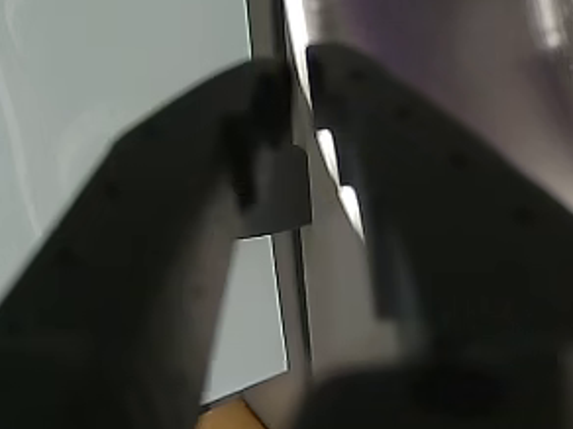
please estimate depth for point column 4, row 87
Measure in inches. approx. 17 inches
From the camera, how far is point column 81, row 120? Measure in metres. approx. 0.46 metres
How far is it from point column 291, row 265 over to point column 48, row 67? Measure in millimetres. approx. 204 millimetres
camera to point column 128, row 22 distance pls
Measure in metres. approx. 0.45 metres
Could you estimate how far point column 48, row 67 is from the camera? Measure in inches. approx. 17 inches
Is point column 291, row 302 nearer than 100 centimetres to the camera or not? yes
